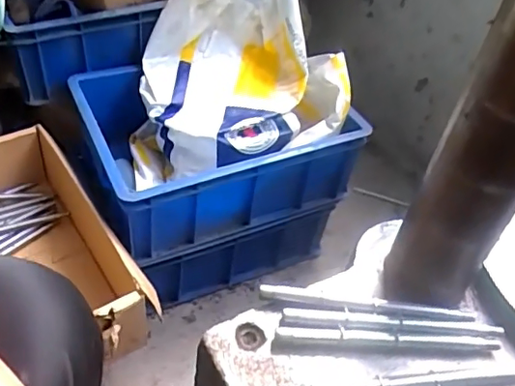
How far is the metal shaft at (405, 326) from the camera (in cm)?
41.5
